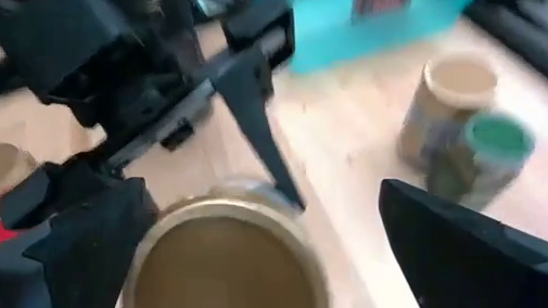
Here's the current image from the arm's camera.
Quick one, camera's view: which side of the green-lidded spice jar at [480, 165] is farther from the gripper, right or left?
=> Right
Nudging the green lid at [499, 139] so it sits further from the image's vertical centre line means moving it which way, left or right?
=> Right
